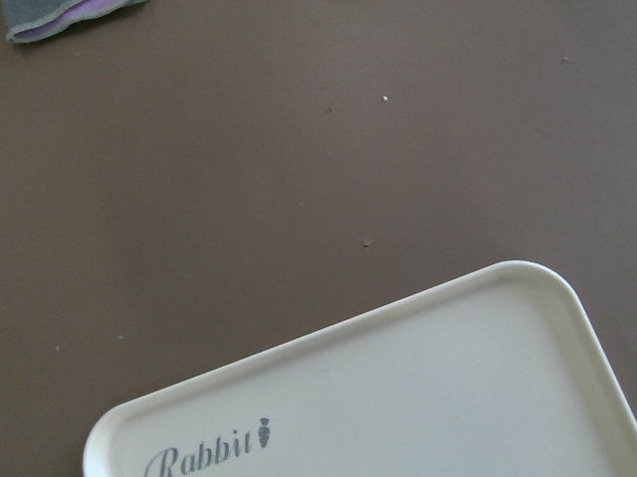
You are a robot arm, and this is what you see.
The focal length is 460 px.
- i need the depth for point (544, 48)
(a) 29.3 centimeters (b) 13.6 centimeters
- (a) 29.3 centimeters
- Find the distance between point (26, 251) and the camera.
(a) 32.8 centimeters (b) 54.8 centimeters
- (a) 32.8 centimeters
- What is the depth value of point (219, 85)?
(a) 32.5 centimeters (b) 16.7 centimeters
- (a) 32.5 centimeters
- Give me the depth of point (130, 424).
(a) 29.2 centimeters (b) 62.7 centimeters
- (a) 29.2 centimeters
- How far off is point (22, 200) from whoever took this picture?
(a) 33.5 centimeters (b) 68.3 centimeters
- (a) 33.5 centimeters
